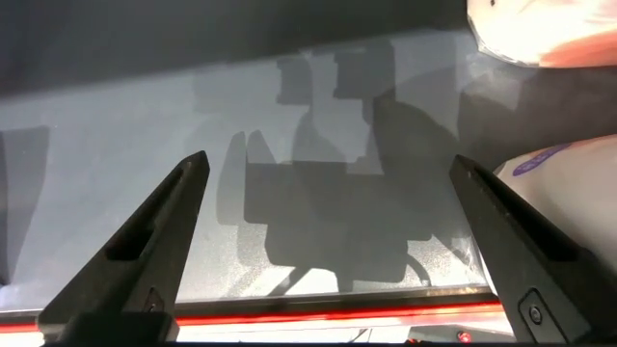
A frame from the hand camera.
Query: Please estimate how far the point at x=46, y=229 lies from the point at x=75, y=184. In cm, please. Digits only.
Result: 3.0
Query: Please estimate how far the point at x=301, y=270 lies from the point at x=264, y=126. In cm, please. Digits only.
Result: 7.7
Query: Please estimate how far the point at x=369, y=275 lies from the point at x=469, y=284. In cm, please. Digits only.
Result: 4.7
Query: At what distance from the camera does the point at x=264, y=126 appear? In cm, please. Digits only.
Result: 16.7
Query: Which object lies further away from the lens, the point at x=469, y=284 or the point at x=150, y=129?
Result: point at x=150, y=129
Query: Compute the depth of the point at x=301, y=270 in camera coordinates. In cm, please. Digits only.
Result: 16.0
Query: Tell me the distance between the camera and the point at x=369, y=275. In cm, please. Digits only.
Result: 15.6
